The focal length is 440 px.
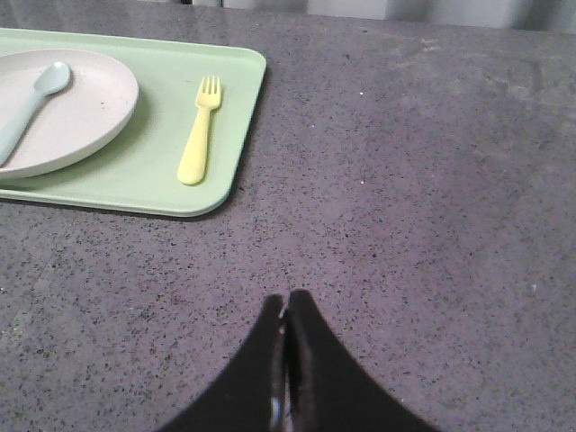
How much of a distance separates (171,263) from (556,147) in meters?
0.374

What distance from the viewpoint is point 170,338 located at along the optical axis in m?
0.285

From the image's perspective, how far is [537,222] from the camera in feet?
1.189

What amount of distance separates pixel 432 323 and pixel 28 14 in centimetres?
62.9

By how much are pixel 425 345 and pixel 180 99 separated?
0.336 metres

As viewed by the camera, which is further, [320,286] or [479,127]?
[479,127]

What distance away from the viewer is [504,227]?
0.358m

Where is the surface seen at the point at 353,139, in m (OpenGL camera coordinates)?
(0.066, 0.064, -0.431)

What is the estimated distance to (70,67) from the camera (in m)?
0.481

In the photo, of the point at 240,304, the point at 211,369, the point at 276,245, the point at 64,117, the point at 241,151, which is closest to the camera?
the point at 211,369

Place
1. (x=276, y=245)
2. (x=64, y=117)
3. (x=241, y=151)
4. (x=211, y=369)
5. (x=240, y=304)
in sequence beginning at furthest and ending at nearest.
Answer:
(x=64, y=117) > (x=241, y=151) > (x=276, y=245) > (x=240, y=304) > (x=211, y=369)

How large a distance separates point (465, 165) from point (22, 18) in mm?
581

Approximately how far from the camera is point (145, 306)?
301mm

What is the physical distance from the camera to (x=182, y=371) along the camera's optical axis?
27.1 cm

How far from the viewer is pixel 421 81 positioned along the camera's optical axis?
0.509 m

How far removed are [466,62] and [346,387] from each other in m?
0.550

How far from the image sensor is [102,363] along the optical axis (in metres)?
0.273

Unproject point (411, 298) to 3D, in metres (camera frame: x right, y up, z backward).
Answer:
(0.088, -0.065, -0.311)

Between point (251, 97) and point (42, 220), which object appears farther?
point (251, 97)

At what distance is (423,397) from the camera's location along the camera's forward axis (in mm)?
264

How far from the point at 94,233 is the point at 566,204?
1.265 ft

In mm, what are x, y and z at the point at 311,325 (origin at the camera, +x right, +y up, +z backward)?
(6, -25, -94)

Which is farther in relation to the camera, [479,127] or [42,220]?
[479,127]
